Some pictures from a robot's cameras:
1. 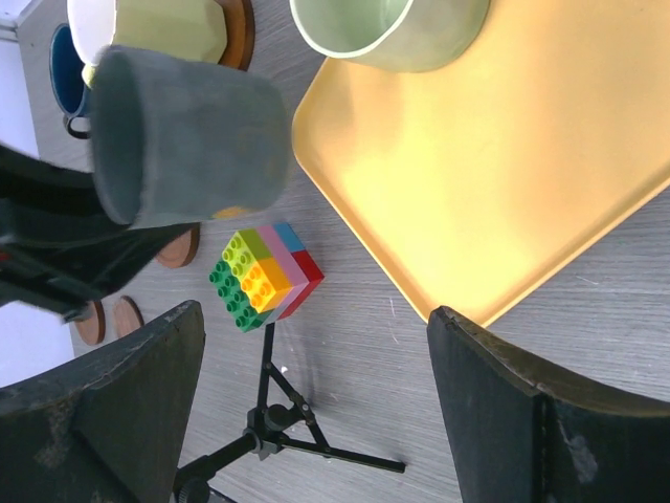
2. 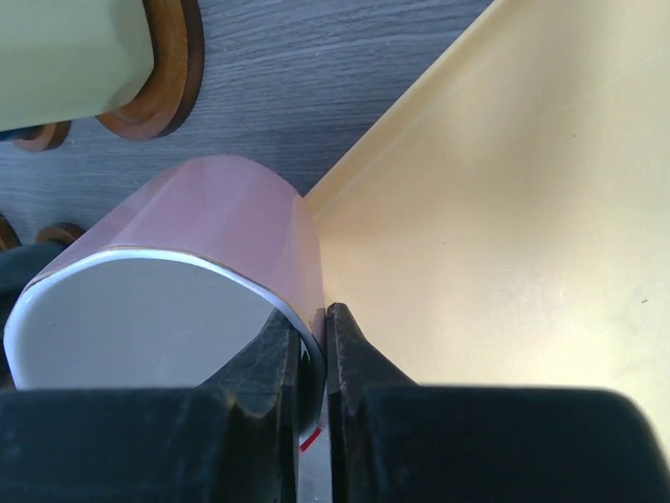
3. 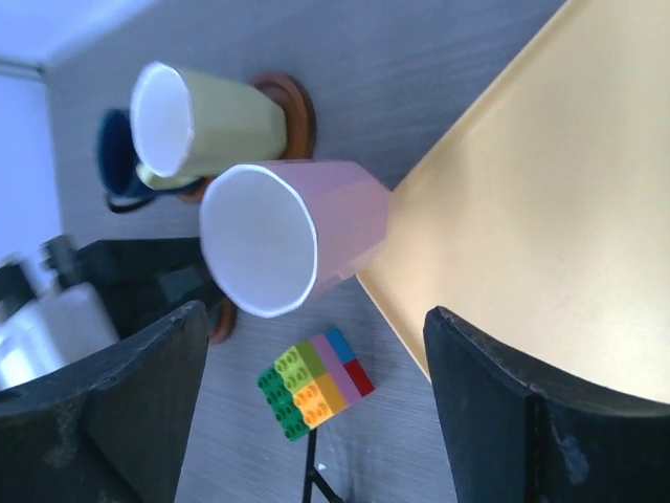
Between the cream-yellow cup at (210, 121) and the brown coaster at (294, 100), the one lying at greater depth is the brown coaster.
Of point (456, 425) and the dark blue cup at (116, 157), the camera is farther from the dark blue cup at (116, 157).
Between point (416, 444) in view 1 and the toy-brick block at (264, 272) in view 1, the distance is 0.18 m.
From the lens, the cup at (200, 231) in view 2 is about 0.11 m away.
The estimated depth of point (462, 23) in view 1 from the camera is 0.26 m.
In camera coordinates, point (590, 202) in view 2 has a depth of 0.16 m.
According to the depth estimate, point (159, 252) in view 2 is 0.10 m from the camera.
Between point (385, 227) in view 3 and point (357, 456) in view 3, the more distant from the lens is point (357, 456) in view 3.
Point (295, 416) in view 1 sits 0.40 m from the camera.
